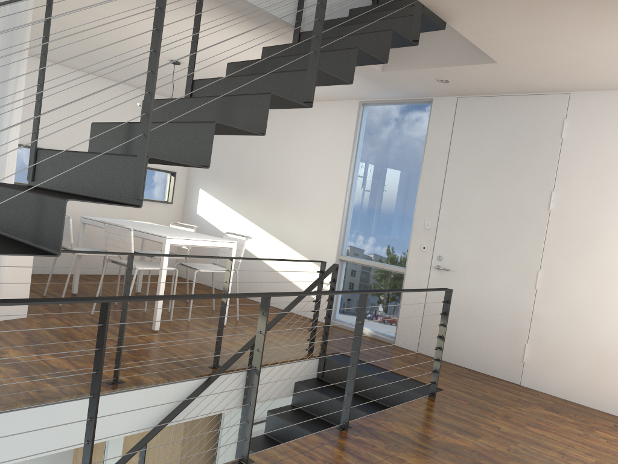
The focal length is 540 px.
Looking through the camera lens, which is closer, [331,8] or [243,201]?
[331,8]

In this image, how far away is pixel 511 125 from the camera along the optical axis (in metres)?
4.17

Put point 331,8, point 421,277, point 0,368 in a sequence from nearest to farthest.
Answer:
1. point 0,368
2. point 331,8
3. point 421,277

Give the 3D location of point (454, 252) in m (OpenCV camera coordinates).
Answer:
(1.20, 0.06, 4.43)

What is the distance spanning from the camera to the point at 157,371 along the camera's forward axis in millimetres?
3176

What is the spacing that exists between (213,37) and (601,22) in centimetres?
247

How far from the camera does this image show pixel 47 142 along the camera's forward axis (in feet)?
18.3

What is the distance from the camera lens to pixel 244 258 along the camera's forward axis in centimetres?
344

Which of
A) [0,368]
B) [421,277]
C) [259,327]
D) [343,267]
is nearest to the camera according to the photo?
[259,327]

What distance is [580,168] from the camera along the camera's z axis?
383 cm

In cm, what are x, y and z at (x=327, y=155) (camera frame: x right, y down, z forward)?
(19, -91, 538)

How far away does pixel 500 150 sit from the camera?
4220mm

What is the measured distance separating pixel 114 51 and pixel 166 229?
1.60 meters

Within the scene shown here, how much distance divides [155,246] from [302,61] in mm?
4579

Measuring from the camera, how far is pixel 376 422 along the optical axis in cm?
286

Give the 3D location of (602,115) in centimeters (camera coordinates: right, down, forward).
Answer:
(206, -92, 376)

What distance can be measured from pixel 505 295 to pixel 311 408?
1.73 m

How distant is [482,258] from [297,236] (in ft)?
6.63

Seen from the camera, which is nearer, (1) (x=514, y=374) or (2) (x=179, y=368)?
(2) (x=179, y=368)

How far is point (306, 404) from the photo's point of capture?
3.80m

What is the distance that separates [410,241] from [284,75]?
8.75ft

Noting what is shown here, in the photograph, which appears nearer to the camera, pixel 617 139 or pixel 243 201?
pixel 617 139

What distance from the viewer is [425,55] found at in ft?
12.6
